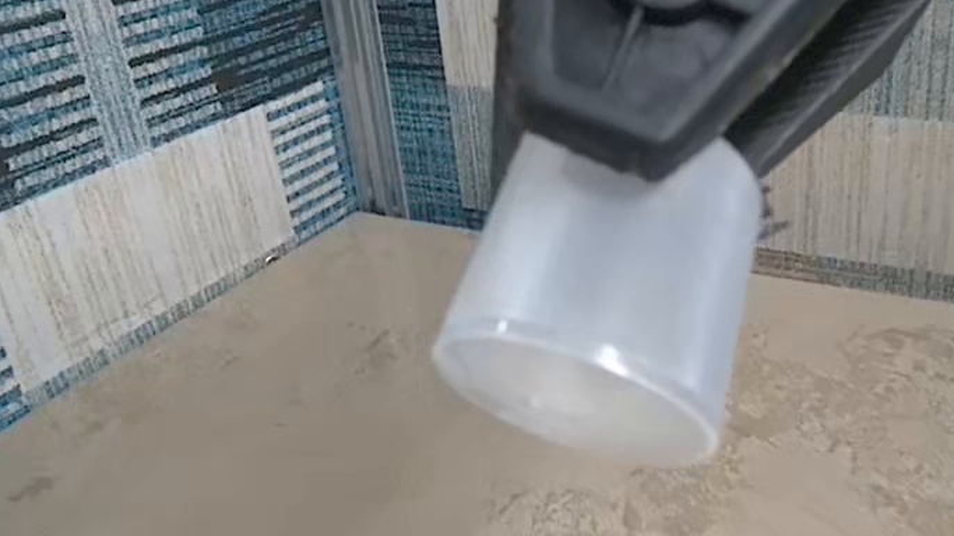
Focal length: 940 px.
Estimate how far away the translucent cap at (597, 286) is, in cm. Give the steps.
Real size ≈ 2.6 cm
Edge pixels: (467, 263), (743, 313)
Size in the image = √((743 − 467)² + (313 − 263)²) = 280 px
Distance from the camera = focal length × real size ÷ size in the image = 940 × 2.6 ÷ 280 = 8.7 cm
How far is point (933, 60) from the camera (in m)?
0.638
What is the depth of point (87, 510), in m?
0.503
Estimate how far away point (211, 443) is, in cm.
54.8
